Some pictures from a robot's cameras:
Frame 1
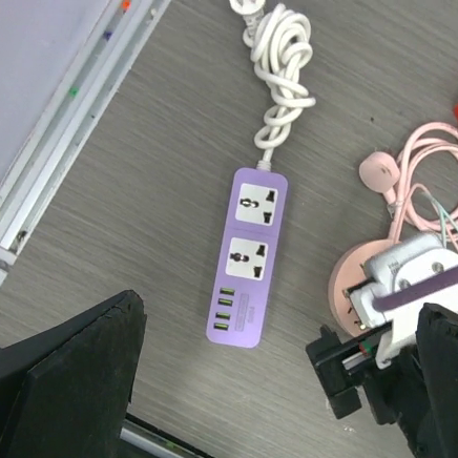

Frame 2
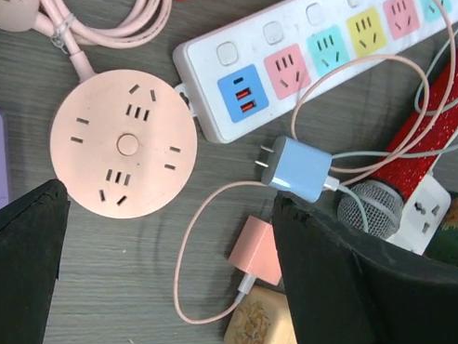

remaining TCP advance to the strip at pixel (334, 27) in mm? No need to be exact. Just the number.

196

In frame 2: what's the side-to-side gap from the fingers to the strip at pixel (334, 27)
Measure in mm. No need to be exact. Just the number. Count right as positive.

128

